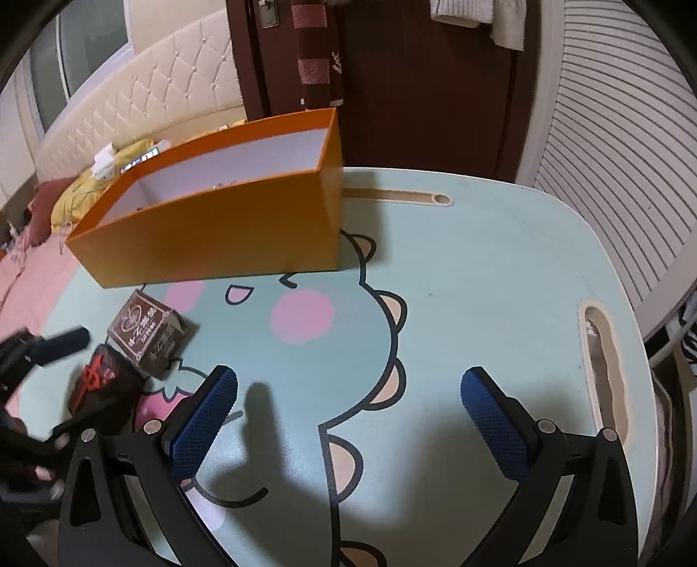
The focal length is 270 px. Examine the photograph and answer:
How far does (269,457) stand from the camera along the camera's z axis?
101mm

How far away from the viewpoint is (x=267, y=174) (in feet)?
0.765

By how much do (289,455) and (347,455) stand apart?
26mm

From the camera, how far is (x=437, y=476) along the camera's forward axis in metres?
0.090

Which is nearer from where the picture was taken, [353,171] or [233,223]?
[233,223]

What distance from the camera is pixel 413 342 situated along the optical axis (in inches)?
5.20

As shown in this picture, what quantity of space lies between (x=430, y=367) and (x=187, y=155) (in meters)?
0.276

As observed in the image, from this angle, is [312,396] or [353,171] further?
[353,171]

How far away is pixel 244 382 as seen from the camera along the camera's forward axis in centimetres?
12.5

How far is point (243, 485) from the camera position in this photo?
9.2 cm

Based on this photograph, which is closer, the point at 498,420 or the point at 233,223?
the point at 498,420

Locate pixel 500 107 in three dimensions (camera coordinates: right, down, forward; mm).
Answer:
(404, -488, 498)

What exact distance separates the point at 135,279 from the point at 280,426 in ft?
0.568

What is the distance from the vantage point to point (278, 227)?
13.6 cm

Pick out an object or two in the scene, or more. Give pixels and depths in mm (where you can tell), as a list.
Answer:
- dark box [103, 384]
- table [479, 271]: 157 mm

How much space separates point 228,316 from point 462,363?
135mm

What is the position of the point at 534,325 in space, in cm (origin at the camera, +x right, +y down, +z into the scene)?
(10.9, 1.9, 12.9)

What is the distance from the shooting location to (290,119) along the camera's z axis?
19.1 cm
